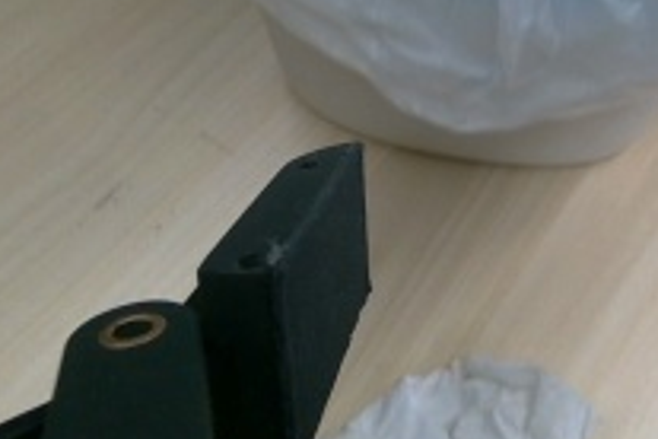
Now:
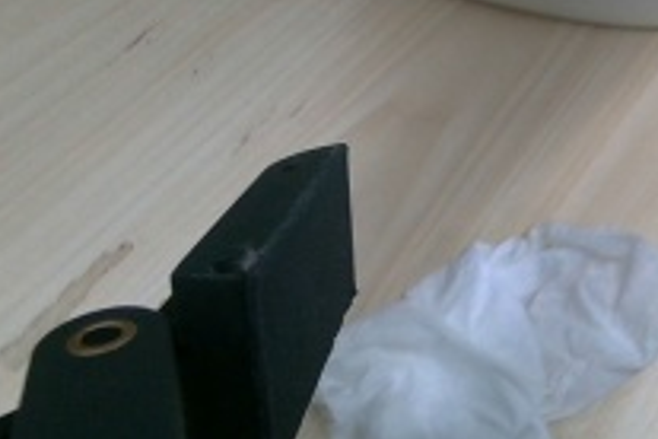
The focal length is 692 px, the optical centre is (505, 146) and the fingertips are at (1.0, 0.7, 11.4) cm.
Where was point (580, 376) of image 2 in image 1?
out of view
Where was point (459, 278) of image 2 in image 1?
[392, 409]
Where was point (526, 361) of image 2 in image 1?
out of view
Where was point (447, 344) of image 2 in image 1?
out of view
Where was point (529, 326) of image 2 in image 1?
out of view
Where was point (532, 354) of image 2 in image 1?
out of view
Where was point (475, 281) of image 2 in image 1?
[405, 412]
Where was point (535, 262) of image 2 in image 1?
[457, 392]
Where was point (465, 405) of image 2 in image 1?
out of view
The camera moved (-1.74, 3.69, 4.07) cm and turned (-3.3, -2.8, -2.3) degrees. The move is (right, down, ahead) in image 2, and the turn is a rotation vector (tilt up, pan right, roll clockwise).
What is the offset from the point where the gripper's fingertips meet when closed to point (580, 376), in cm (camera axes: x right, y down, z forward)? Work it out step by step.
Match in image 1: out of view, so can't triangulate
Estimated depth ≈ 19.6 cm
Right of the camera = (x − centre x) × depth ÷ focal length = (580 − 505) × 19.6 ÷ 692 = 2.1 cm
Down from the camera = (y − centre y) × depth ÷ focal length = (376 − 146) × 19.6 ÷ 692 = 6.5 cm
Offset = (right, down, depth) − fingertips = (2.1, 6.5, 19.6) − (1.0, 0.7, 11.4) = (1.1, 5.8, 8.2) cm
Would closing now pinch that exact spot? no
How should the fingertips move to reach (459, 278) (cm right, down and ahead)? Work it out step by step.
Match in image 1: (392, 409)
Lens distortion: small
Without the rotation = (392, 409) rotated by (3.3, 2.8, 2.3) degrees = (419, 359)
Shift in y = 359 − 278 = 81 px
Pixels from centre = 359 − 146 = 213 px
Depth = (focal length × move down − pixels from centre × move ahead) ÷ shift = (692 × 3.69 − 213 × 4.07) ÷ 81 = (2553.48 − 866.91) ÷ 81 = 1686.57 ÷ 81 = 20.8 cm
Right of the camera = (x − centre x) × depth ÷ focal length = (459 − 505) × 20.8 ÷ 692 = -1.4 cm
Down from the camera = (y − centre y) × depth ÷ focal length = (278 − 146) × 20.8 ÷ 692 = 4.0 cm
Offset = (right, down, depth) − fingertips = (-1.4, 4.0, 20.8) − (1.0, 0.7, 11.4) = (-2.4, 3.3, 9.4) cm
Would closing now pinch that exact spot? no
